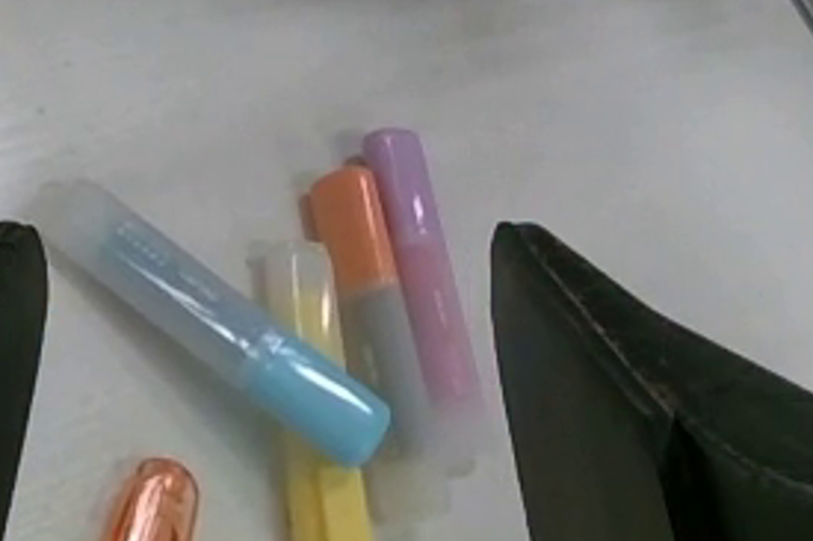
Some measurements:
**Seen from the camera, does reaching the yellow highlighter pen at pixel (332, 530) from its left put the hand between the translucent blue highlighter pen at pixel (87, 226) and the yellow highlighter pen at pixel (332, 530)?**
Yes

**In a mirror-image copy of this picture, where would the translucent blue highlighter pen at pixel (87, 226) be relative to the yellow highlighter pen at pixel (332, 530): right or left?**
Right

